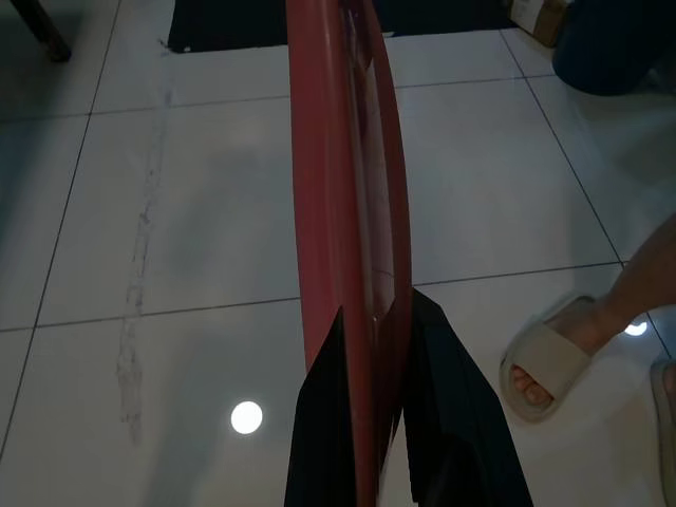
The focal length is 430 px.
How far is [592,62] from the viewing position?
1.01 metres

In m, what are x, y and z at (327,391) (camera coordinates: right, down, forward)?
(-0.002, 0.023, 0.070)

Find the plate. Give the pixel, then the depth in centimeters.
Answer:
[349,201], 7.0 centimeters

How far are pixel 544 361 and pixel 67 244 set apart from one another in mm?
934

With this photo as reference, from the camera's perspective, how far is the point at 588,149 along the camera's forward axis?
979 millimetres

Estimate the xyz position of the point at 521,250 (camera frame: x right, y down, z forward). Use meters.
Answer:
(0.363, 0.000, 0.861)

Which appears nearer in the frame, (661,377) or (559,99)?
(661,377)

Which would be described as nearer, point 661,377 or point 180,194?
point 661,377

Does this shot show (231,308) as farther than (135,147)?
No

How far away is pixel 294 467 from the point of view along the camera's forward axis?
0.06 metres

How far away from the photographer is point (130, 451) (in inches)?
27.17

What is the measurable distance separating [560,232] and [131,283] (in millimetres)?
860

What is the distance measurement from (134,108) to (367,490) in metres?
1.20

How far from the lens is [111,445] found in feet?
2.28

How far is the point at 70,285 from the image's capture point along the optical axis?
33.09 inches

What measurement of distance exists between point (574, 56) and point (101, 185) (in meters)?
1.15

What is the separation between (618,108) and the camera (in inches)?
40.93

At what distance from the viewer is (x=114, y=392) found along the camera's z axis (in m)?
0.74
